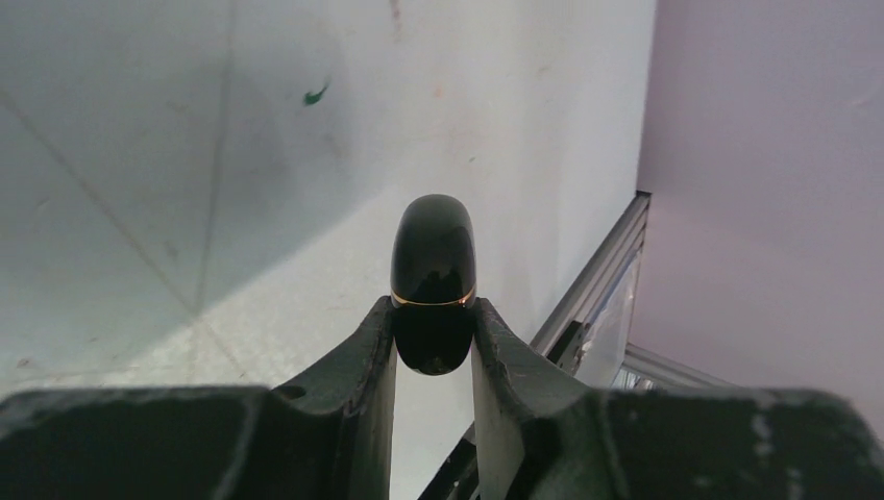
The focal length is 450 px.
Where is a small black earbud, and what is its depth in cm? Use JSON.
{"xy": [434, 254], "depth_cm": 11.2}
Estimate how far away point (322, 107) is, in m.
0.147
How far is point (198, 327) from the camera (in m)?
0.133
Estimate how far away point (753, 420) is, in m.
0.033
